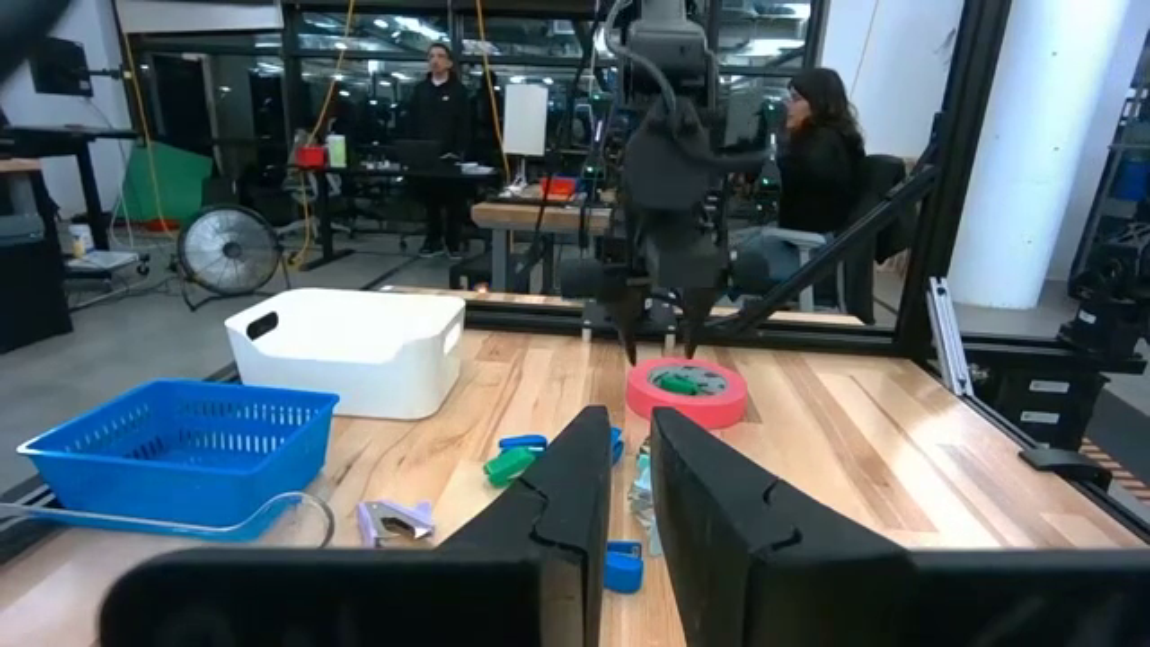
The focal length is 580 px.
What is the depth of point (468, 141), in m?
3.967
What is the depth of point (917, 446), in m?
0.521
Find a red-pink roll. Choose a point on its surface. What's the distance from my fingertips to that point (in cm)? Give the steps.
Where the fingertips would meet: pixel (632, 431), depth: about 11.0 cm
Red-pink roll: pixel (716, 410), depth: about 53.1 cm
Forward = object depth - fingertip depth = 53.1 - 11.0 = 42.1 cm
Right of the fingertips: about 11.5 cm
Down from the fingertips: about 5.5 cm
Total distance = sqrt(forward^2 + right^2 + down^2) = sqrt(42.1^2 + 11.5^2 + 5.5^2) = 44.0 cm
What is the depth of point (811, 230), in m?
2.218
